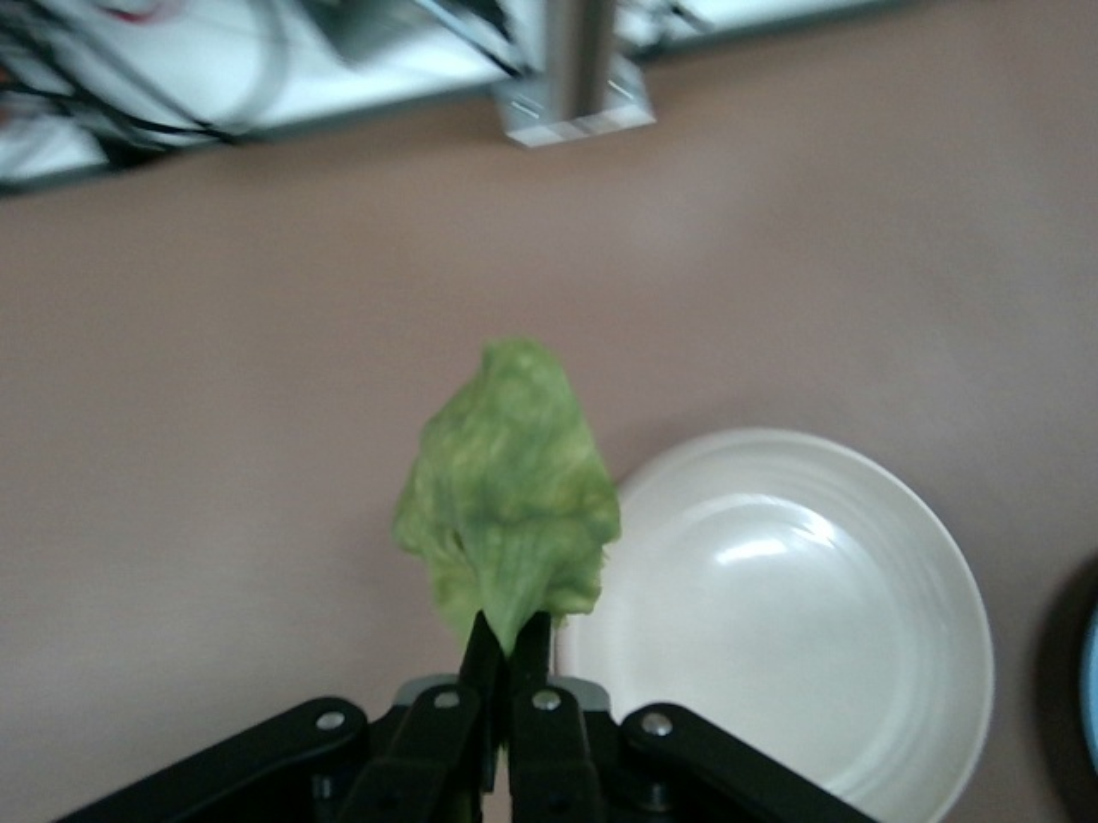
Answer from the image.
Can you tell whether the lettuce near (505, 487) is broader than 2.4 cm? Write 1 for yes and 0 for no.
1
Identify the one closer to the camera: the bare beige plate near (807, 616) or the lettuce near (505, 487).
the lettuce
